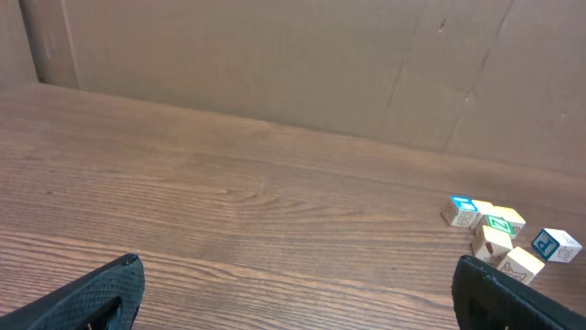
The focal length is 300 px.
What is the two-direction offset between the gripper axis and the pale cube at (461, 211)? You'd move 22.3 cm right and 15.6 cm down.
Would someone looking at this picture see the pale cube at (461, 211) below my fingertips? No.
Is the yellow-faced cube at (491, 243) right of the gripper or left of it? Right, no doubt.
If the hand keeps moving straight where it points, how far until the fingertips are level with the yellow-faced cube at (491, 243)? That'd be 20.1 cm.
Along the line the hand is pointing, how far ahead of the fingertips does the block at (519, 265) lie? Roughly 17.0 cm.
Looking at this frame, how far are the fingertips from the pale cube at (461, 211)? About 37.5 cm straight-line.
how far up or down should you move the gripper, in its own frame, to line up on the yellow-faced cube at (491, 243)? You'd move 16.1 cm down.
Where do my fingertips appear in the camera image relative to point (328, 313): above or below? The fingertips appear above point (328, 313) in the camera image.
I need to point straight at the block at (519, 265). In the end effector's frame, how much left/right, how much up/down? It's 24.6 cm right and 16.6 cm down in the gripper's frame.
